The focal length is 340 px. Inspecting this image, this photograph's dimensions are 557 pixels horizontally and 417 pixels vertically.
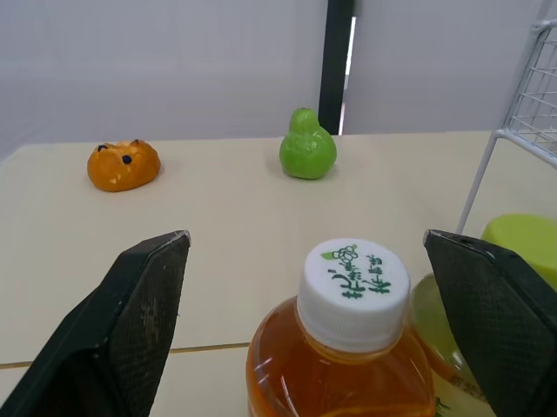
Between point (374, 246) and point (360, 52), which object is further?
point (360, 52)

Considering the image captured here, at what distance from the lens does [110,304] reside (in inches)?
2.41

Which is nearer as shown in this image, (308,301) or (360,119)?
(308,301)

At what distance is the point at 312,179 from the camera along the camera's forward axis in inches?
16.94

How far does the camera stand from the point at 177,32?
584mm

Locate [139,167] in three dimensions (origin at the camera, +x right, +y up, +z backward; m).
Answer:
(-0.165, 0.050, -0.406)

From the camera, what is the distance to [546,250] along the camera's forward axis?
99mm

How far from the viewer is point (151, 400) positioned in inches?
2.74

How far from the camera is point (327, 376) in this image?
9.5 centimetres

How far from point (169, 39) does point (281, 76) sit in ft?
0.682

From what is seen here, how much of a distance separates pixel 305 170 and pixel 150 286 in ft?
1.185

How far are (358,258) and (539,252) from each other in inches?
2.17

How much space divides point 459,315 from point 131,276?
7.6cm

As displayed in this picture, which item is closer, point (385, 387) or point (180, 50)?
point (385, 387)

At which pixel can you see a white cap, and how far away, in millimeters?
(352, 291), 84 millimeters

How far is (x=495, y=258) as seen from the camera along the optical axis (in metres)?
0.073

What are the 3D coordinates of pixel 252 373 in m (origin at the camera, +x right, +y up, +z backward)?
(-0.008, -0.053, -0.110)

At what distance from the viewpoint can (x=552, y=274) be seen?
9.4 centimetres
